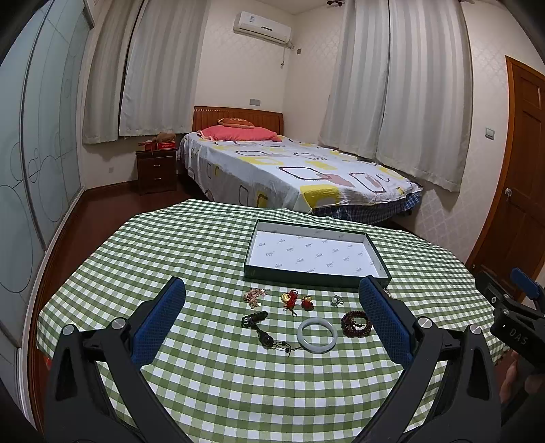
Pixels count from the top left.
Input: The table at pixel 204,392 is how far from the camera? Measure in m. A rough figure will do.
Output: 0.2 m
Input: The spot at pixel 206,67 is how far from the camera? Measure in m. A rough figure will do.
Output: 2.0 m
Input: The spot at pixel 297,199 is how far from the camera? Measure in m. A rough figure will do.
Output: 0.8 m
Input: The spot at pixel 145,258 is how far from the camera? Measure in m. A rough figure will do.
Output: 0.4 m
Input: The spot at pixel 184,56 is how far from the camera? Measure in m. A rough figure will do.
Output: 1.7 m
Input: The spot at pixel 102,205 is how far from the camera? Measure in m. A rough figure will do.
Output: 1.7 m
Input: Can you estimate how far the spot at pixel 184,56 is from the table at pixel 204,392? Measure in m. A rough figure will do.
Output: 2.8 m
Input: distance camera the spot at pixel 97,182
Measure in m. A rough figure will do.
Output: 1.9 m
